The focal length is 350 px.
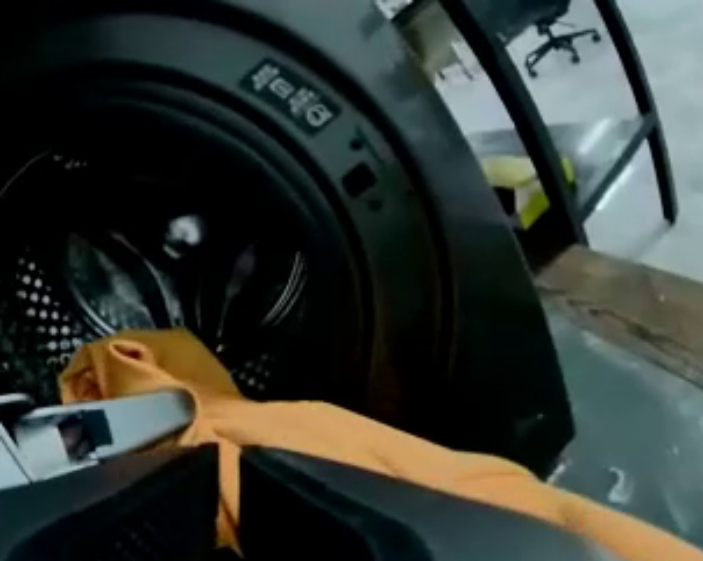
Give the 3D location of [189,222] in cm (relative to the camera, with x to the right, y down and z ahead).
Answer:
(-29.9, -11.2, 60.5)

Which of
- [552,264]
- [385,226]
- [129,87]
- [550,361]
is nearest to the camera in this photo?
[129,87]

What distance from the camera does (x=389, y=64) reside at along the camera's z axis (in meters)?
0.204

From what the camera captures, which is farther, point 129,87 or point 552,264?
point 552,264

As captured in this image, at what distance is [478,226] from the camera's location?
0.261 meters

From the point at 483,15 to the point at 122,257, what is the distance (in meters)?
0.750

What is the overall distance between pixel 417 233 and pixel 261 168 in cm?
11.2

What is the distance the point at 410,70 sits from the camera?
21.1 centimetres

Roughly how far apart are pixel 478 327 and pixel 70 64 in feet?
1.103

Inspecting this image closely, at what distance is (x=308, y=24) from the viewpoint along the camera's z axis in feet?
0.577

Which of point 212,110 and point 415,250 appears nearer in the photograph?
point 212,110

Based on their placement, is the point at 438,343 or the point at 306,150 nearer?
the point at 306,150

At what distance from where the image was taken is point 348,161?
0.708 ft

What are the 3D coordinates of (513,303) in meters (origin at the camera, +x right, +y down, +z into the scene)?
(0.134, 0.019, 0.298)

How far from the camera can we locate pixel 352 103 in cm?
20.3

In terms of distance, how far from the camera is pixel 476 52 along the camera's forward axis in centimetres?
54.7

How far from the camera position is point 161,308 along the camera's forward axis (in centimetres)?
61.7

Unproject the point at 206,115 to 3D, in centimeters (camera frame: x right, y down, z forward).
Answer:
(-8.0, -9.8, 18.0)

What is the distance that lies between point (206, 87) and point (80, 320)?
0.583 metres

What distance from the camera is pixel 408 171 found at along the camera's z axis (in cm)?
22.8

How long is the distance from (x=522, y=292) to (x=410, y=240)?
0.122 m

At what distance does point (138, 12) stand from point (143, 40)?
17 millimetres

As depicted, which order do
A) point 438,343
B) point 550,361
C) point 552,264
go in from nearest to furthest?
point 438,343
point 550,361
point 552,264
